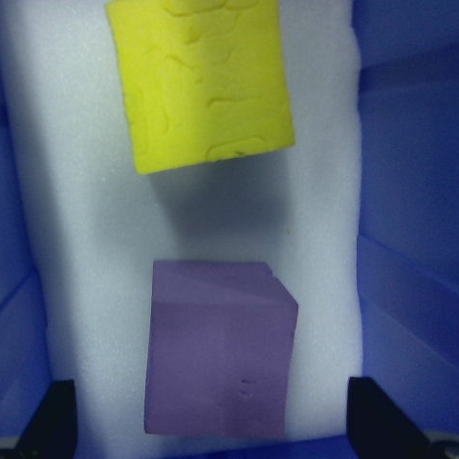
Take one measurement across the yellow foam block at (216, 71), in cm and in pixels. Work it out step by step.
True size ≈ 5.6 cm
Endpoints: (123, 88), (282, 59)
Apparent size = √((282 - 123)² + (88 - 59)²) = 162 px
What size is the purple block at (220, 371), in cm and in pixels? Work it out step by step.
True size ≈ 7.9 cm
Endpoints: (216, 435), (227, 263)
Apparent size = √((227 - 216)² + (435 - 263)²) = 172 px
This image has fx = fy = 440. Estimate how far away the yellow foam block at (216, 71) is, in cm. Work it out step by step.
Depth = focal length · true size / apparent size = 440 · 5.6 / 162 = 15.2 cm
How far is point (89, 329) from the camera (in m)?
0.235
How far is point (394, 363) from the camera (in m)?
0.212
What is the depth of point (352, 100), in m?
0.215
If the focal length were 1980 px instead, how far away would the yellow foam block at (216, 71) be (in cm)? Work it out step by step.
Depth = focal length · true size / apparent size = 1980 · 5.6 / 162 = 68.4 cm
